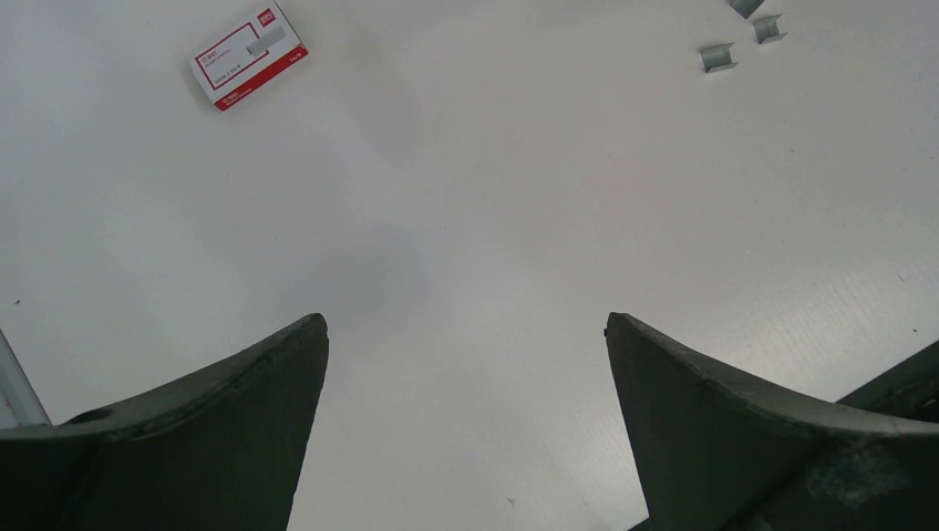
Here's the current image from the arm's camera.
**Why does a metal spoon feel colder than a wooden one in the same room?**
Metal conducts heat away from your hand faster than wood does, so it feels colder even at the same temperature.

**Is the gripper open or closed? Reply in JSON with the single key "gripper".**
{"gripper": "open"}

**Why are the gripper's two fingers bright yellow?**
They aren't yellow; they're dark, nearly black.

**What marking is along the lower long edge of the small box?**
A solid red stripe with small lettering

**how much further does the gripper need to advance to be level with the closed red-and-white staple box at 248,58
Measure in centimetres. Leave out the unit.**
21.2

